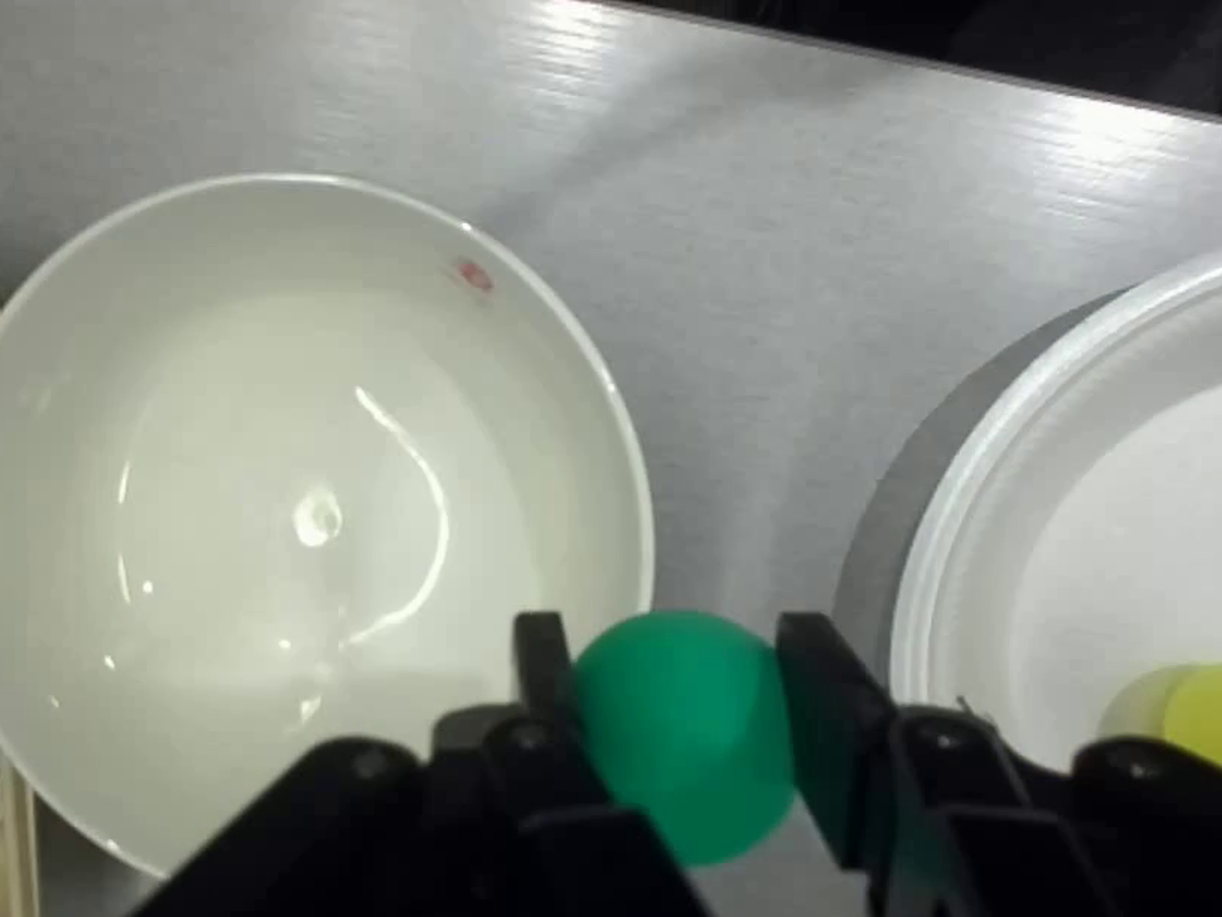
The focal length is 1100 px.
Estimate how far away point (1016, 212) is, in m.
0.305
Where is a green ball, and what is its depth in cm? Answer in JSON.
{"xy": [674, 679], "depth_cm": 16.7}
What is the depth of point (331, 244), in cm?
28.3
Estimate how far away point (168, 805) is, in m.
0.295
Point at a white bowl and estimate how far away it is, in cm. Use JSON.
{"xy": [295, 466], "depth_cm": 32.8}
